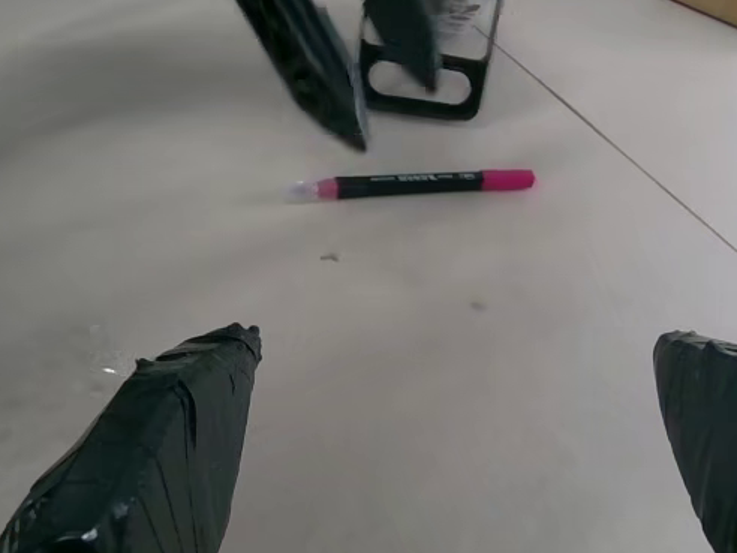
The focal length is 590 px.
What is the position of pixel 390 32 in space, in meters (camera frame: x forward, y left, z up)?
(0.282, -0.010, 0.115)

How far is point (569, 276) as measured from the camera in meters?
0.295

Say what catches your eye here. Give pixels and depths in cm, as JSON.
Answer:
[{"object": "pen holder", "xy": [474, 93], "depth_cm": 35.9}]

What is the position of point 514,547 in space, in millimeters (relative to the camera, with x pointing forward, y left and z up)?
(204, -52, -97)

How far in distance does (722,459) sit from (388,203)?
25.5 centimetres

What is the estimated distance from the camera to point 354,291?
278 mm

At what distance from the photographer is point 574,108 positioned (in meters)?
0.392

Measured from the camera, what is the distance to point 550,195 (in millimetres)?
335

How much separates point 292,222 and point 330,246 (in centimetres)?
2.4

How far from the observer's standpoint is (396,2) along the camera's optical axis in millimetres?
269

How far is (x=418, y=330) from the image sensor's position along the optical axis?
26.6cm

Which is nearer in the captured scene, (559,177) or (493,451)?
(493,451)

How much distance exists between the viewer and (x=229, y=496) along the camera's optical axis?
0.089m

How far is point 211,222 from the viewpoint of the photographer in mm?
299

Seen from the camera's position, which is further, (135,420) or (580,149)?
(580,149)

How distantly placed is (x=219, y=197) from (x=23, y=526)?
266 mm

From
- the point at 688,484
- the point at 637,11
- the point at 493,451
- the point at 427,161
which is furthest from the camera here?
the point at 637,11

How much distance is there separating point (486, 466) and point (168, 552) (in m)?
0.178
